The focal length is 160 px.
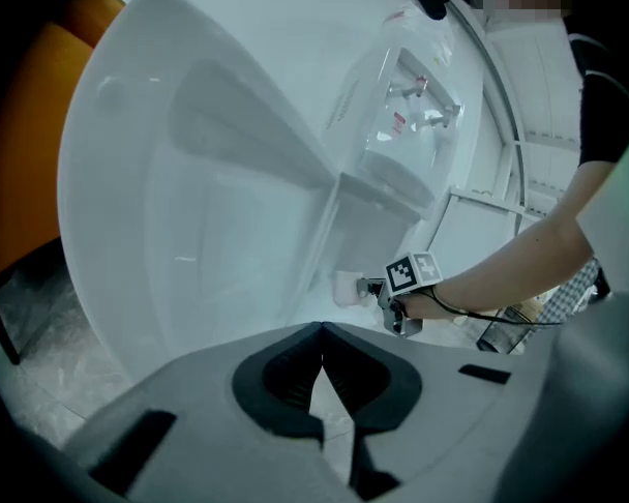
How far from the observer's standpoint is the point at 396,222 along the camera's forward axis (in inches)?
14.72

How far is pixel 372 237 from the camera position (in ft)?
1.35

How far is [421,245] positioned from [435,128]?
874 millimetres

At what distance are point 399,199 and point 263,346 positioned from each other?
333 millimetres

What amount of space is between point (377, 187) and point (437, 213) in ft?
3.22

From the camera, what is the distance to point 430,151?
297 mm

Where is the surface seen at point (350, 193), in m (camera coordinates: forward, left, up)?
(0.295, -0.071, 0.117)

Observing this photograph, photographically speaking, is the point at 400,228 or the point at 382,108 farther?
the point at 400,228

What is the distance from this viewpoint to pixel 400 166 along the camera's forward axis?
23.2 centimetres

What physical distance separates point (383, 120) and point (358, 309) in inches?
20.03

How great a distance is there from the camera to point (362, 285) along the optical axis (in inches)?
14.75

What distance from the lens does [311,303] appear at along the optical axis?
0.43m

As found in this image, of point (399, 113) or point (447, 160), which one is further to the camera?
point (447, 160)

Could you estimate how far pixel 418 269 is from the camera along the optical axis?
9.22 inches

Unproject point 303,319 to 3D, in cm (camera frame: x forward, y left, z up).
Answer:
(38.5, 2.8, -17.5)

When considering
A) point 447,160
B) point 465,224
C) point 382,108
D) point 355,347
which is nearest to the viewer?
point 355,347

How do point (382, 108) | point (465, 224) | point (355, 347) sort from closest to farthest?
point (355, 347) → point (382, 108) → point (465, 224)

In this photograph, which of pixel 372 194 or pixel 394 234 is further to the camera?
pixel 394 234

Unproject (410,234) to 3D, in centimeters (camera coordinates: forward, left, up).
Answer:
(39.6, -27.0, 4.7)

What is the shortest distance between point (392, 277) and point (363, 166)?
0.21m

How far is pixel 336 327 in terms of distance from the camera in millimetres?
97

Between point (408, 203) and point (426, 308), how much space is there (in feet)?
0.71

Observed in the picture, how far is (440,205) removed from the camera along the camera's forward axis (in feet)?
2.88
